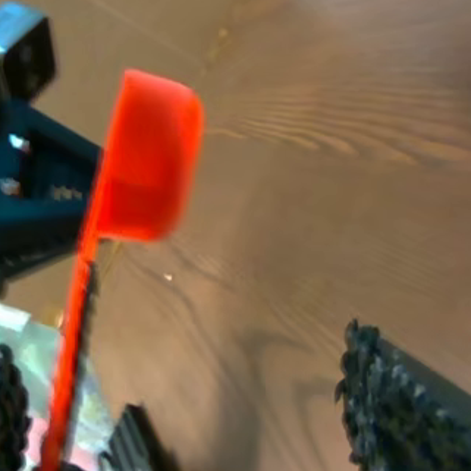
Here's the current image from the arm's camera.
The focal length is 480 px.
> Which side border of the image, right or left, has less space between it and the empty red scoop near column 148, row 154?
1: right
2: left
2: left
> Tapping the empty red scoop near column 148, row 154 on its left edge sends it which way, toward the centre or away from the centre of the image?
1: away from the centre
2: toward the centre
2: toward the centre
